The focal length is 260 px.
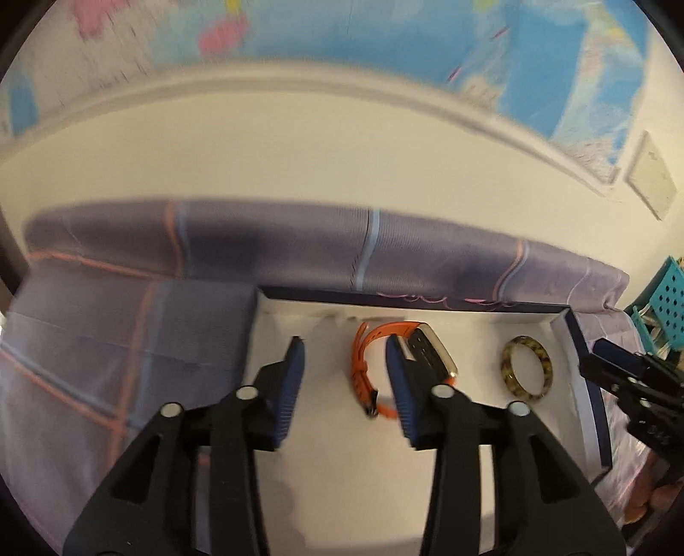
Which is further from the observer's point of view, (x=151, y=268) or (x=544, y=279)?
(x=544, y=279)

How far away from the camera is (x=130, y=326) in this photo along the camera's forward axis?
14.5 cm

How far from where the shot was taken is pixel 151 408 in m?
0.118

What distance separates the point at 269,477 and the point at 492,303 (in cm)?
19.7

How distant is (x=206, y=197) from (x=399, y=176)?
0.162 metres

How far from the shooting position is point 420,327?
0.166 metres

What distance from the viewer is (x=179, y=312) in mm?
163

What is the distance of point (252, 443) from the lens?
6.5 centimetres

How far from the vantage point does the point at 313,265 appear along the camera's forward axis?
224 millimetres

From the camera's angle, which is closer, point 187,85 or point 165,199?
point 187,85

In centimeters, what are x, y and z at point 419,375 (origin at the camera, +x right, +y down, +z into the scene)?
(2.7, 3.6, 8.9)

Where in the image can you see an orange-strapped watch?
(372, 368)

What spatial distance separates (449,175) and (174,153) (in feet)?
0.749

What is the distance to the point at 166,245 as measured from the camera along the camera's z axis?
19.7cm

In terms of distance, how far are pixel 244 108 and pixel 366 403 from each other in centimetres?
21.1

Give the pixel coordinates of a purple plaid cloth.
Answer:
(107,325)

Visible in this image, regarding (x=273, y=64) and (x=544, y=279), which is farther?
(x=544, y=279)

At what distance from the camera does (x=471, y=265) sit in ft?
0.773

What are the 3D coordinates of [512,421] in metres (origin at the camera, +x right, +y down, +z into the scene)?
(0.052, 0.044, 0.059)

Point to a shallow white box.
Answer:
(571, 344)

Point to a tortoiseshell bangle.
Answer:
(527, 369)
